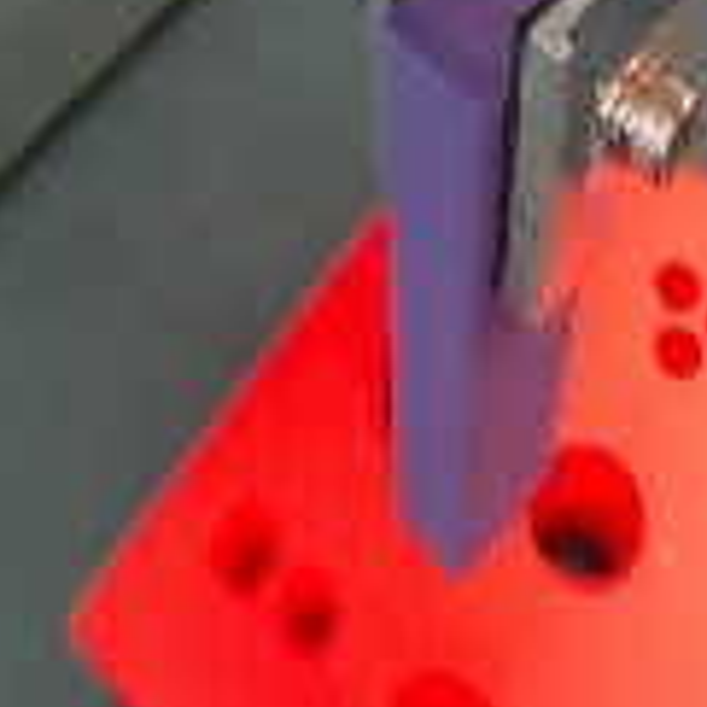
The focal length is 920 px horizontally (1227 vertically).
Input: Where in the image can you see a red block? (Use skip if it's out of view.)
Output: (341, 511)
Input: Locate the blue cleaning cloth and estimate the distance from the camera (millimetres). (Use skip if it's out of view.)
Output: skip
